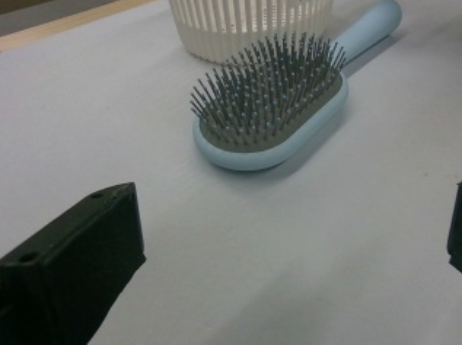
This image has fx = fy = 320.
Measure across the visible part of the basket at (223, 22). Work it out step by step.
Physical size ≈ 12.6 cm
Edge pixels: (177, 29), (324, 29)
Size in pixels = 324 - 177 = 147 px
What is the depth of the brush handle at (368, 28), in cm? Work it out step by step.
Physical size ≈ 2.6 cm
Edge pixels: (360, 18), (378, 41)
Size in pixels = √((378 - 360)² + (41 - 18)²) = 29 px
Depth = focal length × physical size / size in pixels = 320 × 2.6 / 29 = 28.7 cm
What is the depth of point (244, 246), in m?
0.163
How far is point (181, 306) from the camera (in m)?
0.144
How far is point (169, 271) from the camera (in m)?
0.155
